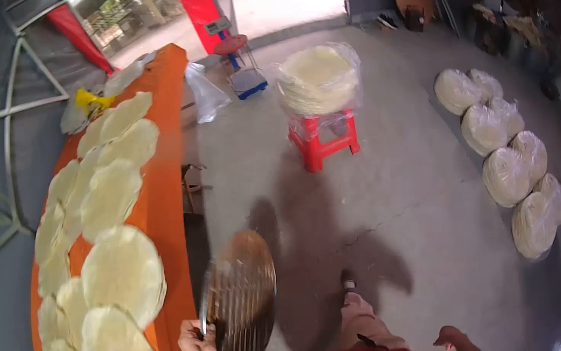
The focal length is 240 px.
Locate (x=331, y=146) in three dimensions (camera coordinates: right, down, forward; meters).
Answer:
(0.306, -0.174, 1.377)

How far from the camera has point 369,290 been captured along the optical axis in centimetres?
100.7

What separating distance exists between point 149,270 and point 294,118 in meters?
1.053

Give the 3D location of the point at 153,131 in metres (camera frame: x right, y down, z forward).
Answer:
(-0.524, -0.185, 0.859)

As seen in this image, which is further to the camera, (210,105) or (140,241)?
(210,105)

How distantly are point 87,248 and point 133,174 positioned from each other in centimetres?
34.1

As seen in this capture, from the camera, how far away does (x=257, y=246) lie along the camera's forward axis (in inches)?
23.04

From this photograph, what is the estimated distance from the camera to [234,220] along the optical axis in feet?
4.524

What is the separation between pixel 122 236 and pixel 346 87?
42.89 inches

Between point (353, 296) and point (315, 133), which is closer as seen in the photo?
point (353, 296)

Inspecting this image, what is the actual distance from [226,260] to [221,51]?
171.9 cm

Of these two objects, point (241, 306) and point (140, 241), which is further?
point (140, 241)

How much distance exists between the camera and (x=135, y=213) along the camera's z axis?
26.09 inches

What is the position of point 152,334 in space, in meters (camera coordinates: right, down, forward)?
(-0.329, 0.419, 0.440)

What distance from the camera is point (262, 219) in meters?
1.296

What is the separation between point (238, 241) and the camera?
1.645 ft

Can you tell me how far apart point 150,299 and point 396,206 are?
1.253 metres

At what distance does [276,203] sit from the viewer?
1.377 meters

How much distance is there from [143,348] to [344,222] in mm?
1102

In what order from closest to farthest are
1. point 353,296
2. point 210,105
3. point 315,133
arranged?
point 353,296, point 315,133, point 210,105

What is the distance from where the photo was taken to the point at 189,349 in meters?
0.275

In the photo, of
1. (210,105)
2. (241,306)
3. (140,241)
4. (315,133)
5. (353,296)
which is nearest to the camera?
(241,306)

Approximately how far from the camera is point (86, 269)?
1.819 ft
